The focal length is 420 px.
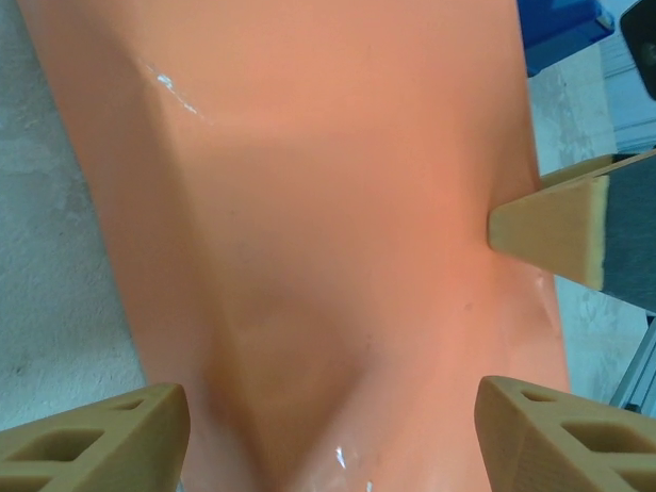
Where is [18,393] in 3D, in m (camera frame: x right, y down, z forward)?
(-0.085, 0.040, 0.112)

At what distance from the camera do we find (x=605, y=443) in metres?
0.07

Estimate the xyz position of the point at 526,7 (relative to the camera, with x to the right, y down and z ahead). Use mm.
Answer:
(142, -170, 294)

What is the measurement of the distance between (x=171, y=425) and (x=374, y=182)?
0.07 metres

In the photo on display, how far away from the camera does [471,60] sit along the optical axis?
0.14 m

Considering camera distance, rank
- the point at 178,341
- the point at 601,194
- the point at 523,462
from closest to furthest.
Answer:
the point at 523,462 < the point at 178,341 < the point at 601,194

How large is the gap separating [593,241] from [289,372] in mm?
102

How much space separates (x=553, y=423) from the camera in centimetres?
6.9

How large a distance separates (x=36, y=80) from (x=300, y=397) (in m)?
0.12

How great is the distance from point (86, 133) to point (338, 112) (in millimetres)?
66

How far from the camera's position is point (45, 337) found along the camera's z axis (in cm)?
11.7

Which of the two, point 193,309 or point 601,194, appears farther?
point 601,194

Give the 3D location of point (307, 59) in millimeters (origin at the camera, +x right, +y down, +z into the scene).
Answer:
(-5, -43, 94)

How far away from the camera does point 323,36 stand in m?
0.10

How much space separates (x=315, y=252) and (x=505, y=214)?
0.08m

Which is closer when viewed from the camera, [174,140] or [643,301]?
[174,140]

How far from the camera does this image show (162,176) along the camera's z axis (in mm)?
79

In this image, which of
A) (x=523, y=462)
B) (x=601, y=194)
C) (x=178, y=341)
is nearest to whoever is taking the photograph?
(x=523, y=462)

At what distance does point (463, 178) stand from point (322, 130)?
60 mm

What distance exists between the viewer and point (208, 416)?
0.10 m

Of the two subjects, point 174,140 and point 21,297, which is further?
point 21,297

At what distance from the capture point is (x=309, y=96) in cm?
9.4

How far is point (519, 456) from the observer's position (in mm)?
75
